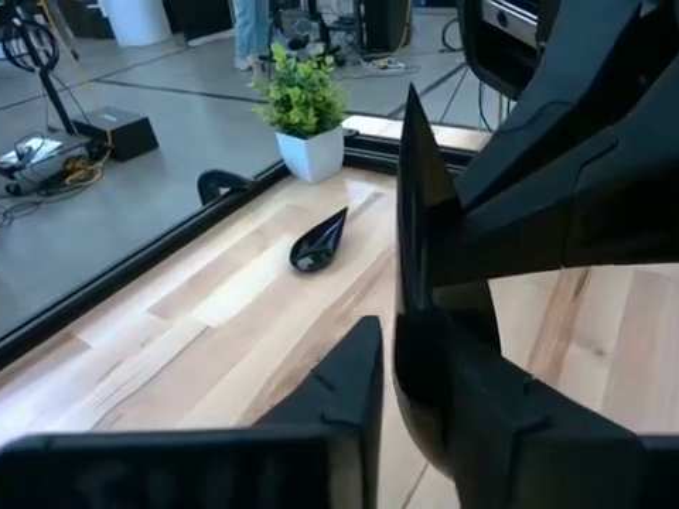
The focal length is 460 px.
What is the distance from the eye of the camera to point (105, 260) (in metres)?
2.16

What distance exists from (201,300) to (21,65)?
3.19 m

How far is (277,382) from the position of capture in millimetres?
361

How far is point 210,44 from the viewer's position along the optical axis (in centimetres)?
519.9

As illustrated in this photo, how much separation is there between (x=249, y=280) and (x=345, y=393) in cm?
41.4

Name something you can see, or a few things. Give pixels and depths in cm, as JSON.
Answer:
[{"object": "thin black leaf-shaped plate", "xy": [419, 212], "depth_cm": 10.5}]

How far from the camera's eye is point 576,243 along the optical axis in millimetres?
106

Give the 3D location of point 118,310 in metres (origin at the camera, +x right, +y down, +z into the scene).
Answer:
(-0.215, 0.055, 0.461)

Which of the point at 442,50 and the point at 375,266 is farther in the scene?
the point at 442,50

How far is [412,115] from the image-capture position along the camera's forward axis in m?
0.10

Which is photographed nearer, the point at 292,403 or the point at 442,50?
the point at 292,403

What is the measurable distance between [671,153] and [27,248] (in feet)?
9.05

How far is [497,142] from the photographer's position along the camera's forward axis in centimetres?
11.2

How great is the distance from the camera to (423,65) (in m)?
3.93

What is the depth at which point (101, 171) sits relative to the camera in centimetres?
300.9

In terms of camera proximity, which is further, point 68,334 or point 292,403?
point 68,334

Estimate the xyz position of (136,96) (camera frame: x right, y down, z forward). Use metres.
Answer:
(-1.797, -1.404, 4.192)

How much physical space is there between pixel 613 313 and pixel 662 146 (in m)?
0.33
